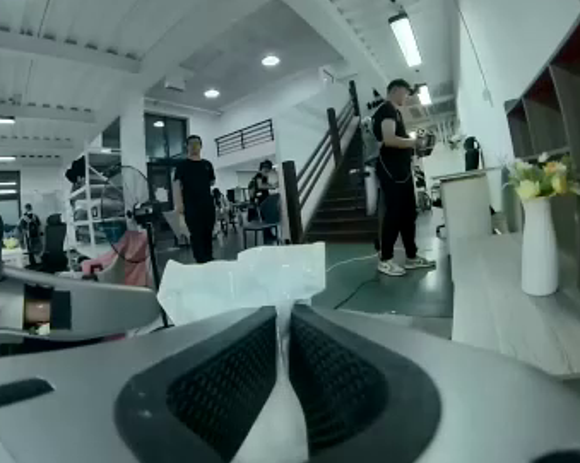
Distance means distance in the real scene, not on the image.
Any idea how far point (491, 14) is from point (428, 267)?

~1.85 meters

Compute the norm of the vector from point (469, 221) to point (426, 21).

~2.47 meters

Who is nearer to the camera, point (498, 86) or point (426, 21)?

point (498, 86)

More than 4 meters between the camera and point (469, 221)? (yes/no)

no

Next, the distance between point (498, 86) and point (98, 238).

~4.38 meters

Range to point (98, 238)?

~2.95 meters

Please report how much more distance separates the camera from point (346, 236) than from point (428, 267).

~1.63 meters

